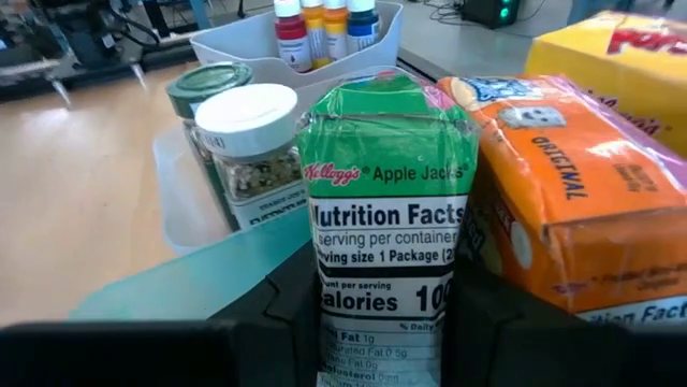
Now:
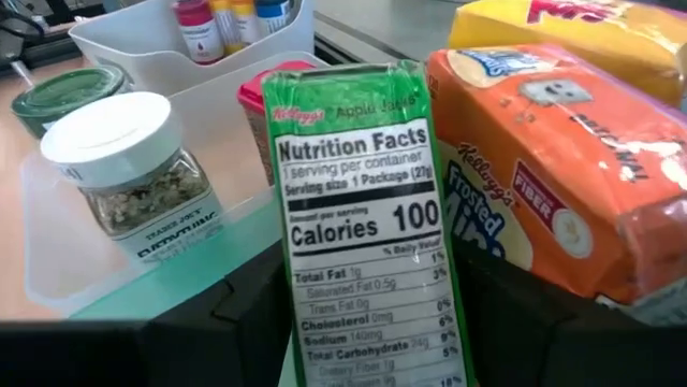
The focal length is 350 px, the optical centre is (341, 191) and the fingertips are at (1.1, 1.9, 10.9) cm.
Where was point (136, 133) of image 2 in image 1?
[269, 115]
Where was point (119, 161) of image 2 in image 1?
[251, 138]
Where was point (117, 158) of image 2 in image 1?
[254, 133]
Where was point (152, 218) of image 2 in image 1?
[267, 191]
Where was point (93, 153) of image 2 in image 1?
[237, 126]
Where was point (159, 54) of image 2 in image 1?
[266, 60]
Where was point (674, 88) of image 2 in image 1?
out of view
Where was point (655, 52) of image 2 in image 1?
out of view
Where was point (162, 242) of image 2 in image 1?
[270, 214]
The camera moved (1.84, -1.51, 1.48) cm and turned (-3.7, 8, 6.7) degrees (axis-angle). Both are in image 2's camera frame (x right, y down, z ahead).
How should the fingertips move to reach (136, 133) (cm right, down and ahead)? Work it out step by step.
In image 1: (269, 115)
Lens distortion: small
Without the rotation = (269, 115) rotated by (3.7, -8, -6.7) degrees = (204, 100)
Disparity in x = 204 - 136 = 68 px
Pixels from centre = 204 - 341 = -137 px
Depth = (focal length * move right - pixels from centre * move ahead) / disparity = (350 * 1.84 - (-137) * 1.48) / 68 = (644 - (-202.76)) / 68 = 846.76 / 68 = 12.5 cm
Right of the camera = (x - centre x) * depth / focal length = (136 - 341) * 12.5 / 350 = -7.3 cm
Down from the camera = (y - centre y) * depth / focal length = (133 - 191) * 12.5 / 350 = -2.1 cm
Offset = (right, down, depth) - fingertips = (-7.3, -2.1, 12.5) - (1.1, 1.9, 10.9) = (-8.4, -4.0, 1.6) cm
Between the fingers? no
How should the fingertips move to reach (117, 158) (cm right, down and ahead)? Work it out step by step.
In image 1: (254, 133)
Lens distortion: small
Without the rotation = (254, 133) rotated by (3.7, -8, -6.7) degrees = (190, 120)
Disparity in x = 190 - 117 = 73 px
Pixels from centre = 190 - 341 = -151 px
Depth = (focal length * move right - pixels from centre * move ahead) / disparity = (350 * 1.84 - (-151) * 1.48) / 73 = (644 - (-223.48)) / 73 = 867.48 / 73 = 11.9 cm
Right of the camera = (x - centre x) * depth / focal length = (117 - 341) * 11.9 / 350 = -7.6 cm
Down from the camera = (y - centre y) * depth / focal length = (158 - 191) * 11.9 / 350 = -1.1 cm
Offset = (right, down, depth) - fingertips = (-7.6, -1.1, 11.9) - (1.1, 1.9, 10.9) = (-8.7, -3.0, 1.0) cm
Between the fingers? no
